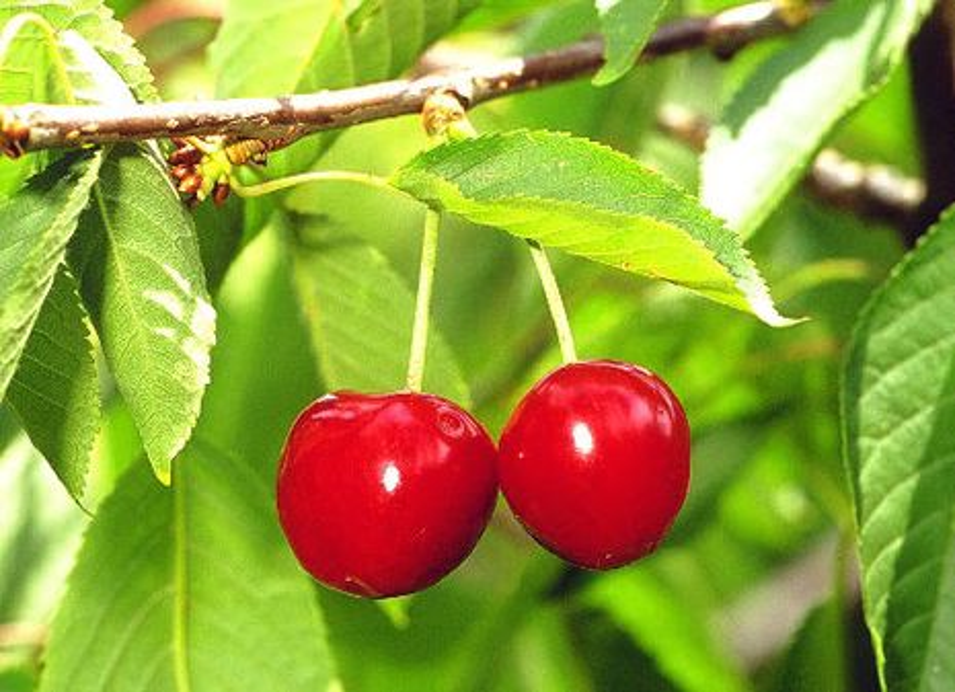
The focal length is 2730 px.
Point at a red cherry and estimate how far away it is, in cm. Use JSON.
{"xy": [385, 489], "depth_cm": 27.6}
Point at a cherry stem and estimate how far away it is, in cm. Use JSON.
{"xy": [424, 300], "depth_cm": 29.0}
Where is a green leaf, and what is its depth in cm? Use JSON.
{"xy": [590, 210], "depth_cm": 26.2}
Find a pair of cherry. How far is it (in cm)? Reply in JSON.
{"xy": [450, 477], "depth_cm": 27.7}
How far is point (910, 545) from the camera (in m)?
0.299
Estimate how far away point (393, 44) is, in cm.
32.4
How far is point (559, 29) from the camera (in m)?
0.388
